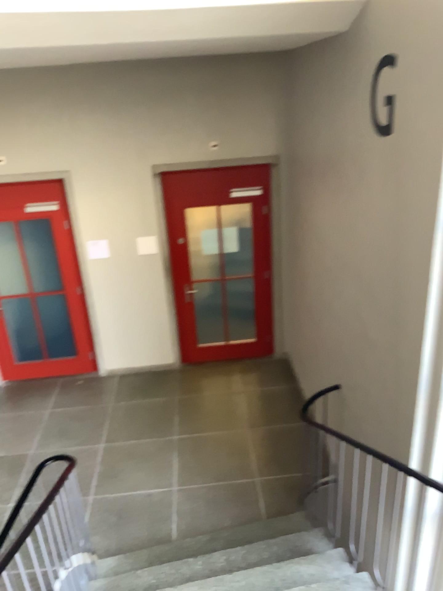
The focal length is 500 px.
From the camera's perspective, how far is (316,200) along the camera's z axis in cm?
423

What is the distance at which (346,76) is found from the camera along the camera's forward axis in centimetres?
319

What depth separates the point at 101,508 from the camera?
4.12m

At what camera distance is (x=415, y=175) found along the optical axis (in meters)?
2.36

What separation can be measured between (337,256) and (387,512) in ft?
5.91

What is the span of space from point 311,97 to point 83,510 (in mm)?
3850

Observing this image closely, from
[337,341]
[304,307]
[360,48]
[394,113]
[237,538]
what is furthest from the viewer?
[304,307]

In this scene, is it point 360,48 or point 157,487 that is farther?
point 157,487

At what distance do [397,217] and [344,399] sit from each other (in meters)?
1.78

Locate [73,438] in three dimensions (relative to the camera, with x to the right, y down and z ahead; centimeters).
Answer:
(-148, 144, 495)

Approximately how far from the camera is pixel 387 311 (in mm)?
2902

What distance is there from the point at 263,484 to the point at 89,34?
3591mm

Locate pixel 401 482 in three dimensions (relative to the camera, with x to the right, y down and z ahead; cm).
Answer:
(94, 99, 260)

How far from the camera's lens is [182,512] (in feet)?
13.3

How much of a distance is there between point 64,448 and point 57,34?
12.0 feet

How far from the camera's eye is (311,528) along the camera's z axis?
371 centimetres

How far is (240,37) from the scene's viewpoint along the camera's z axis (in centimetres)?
311

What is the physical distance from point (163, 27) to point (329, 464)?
299 centimetres

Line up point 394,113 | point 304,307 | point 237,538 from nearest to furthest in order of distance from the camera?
point 394,113
point 237,538
point 304,307

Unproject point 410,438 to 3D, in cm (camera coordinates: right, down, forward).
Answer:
(99, 76, 261)

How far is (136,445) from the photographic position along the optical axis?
4.85 metres

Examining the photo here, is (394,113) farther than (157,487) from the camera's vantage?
No

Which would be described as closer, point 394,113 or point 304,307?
point 394,113
